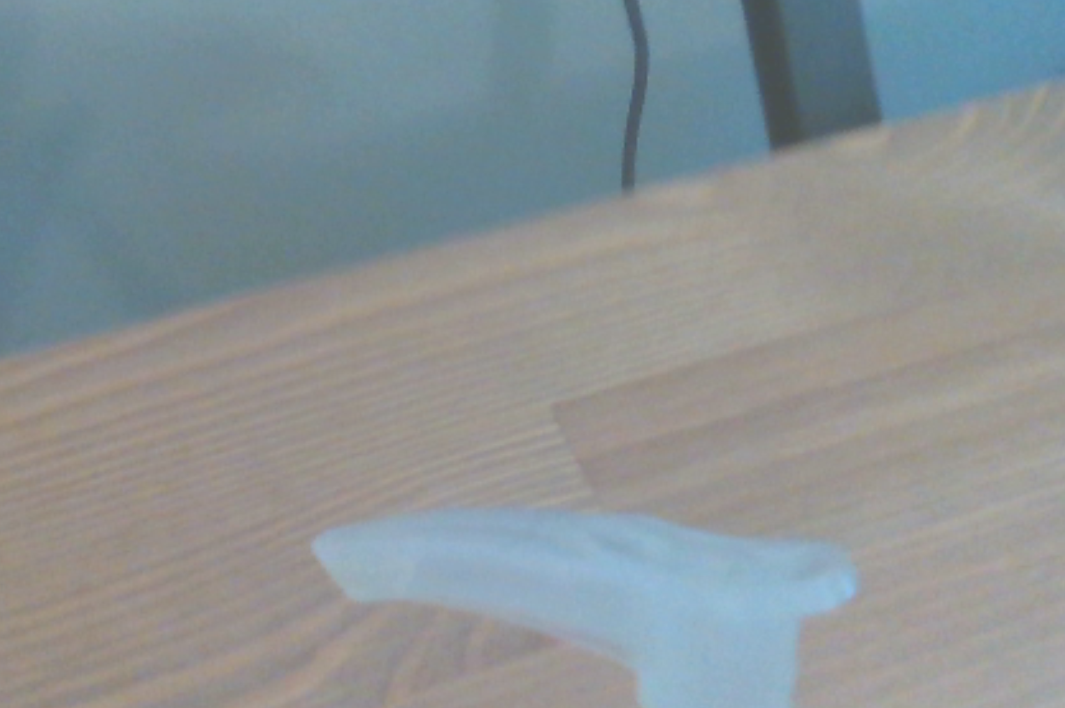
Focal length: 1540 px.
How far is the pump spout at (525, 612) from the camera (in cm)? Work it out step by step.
True size ≈ 8.2 cm
Edges: (336, 584), (795, 653)
Size in the image = √((795 - 336)² + (653 - 584)²) = 464 px
Depth = focal length × true size / size in the image = 1540 × 8.2 / 464 = 27.2 cm
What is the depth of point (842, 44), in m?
0.425
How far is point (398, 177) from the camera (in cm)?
79.2
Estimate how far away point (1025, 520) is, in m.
0.295
